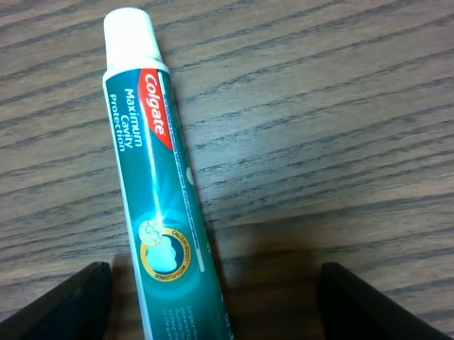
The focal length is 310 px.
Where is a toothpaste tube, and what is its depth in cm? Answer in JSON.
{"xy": [182, 306], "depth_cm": 8.5}
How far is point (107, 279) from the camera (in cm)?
9.7
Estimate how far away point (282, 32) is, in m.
0.112
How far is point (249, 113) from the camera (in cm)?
10.9
